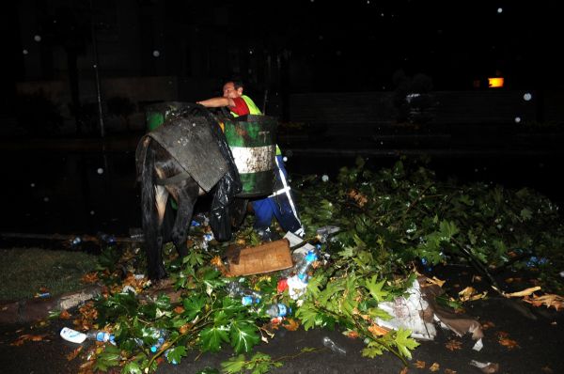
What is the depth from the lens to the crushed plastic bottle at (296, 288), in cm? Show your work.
Edge pixels: (296, 274), (296, 299)
Physical size across the line of sight ≈ 23.5 cm
Apparent size = 299 - 274 = 25 px
Focal length ≈ 480 px
Distance = focal length * physical size / apparent size = 480 * 23.5 / 25 = 451.2 cm
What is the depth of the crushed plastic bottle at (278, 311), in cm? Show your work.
Edge pixels: (266, 311), (291, 311)
Physical size across the line of sight ≈ 22.8 cm
Apparent size = 291 - 266 = 25 px
Distance = focal length * physical size / apparent size = 480 * 22.8 / 25 = 437.8 cm
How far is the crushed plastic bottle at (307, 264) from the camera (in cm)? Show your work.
Edge pixels: (315, 250), (300, 279)
Physical size across the line of sight ≈ 33.6 cm
Apparent size = sqrt((315 - 300)^2 + (279 - 250)^2) = 33 px
Distance = focal length * physical size / apparent size = 480 * 33.6 / 33 = 488.7 cm
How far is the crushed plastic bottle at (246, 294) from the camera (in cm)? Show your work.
Edge pixels: (227, 285), (259, 303)
Physical size across the line of sight ≈ 34.0 cm
Apparent size = sqrt((259 - 227)^2 + (303 - 285)^2) = 37 px
Distance = focal length * physical size / apparent size = 480 * 34.0 / 37 = 441.1 cm
